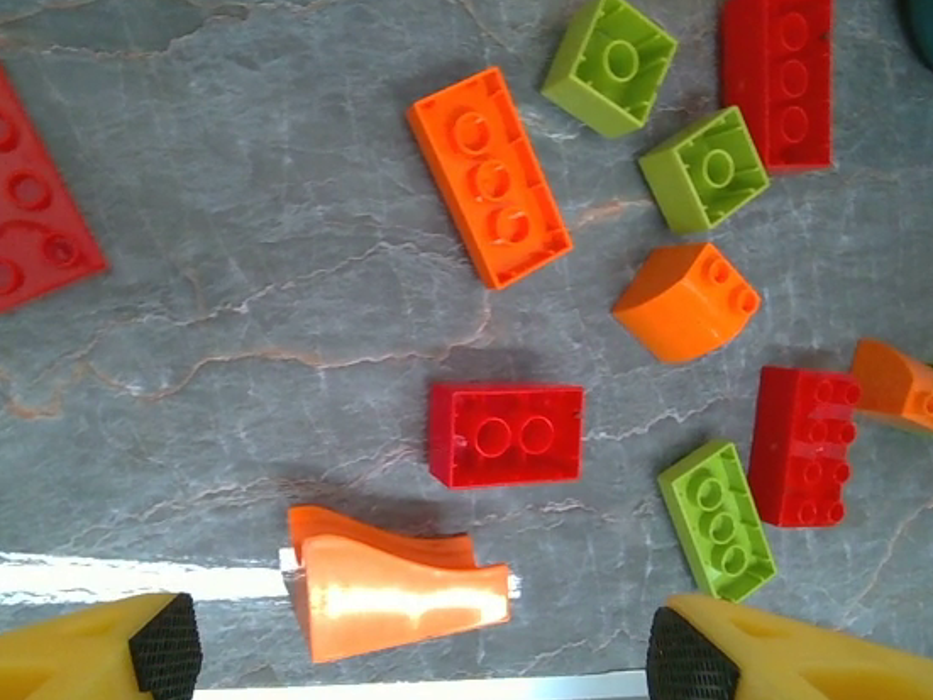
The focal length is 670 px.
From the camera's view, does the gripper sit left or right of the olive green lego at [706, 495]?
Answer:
left
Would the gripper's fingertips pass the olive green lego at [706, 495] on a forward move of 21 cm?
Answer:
yes
